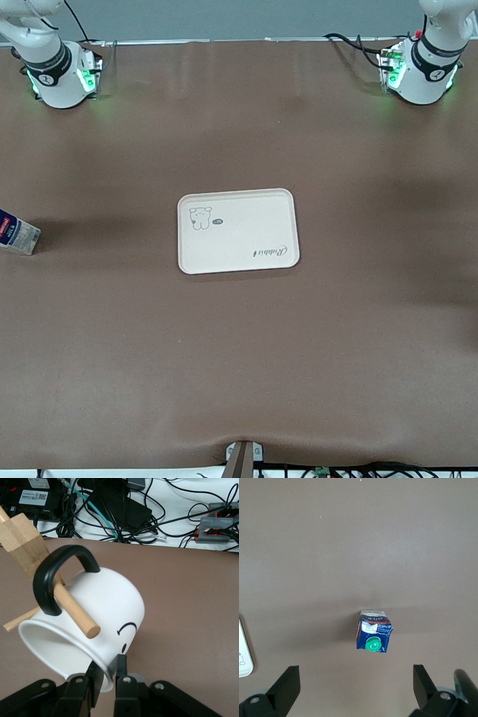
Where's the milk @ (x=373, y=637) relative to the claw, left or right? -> right
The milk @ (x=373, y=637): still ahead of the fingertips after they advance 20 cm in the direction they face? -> yep
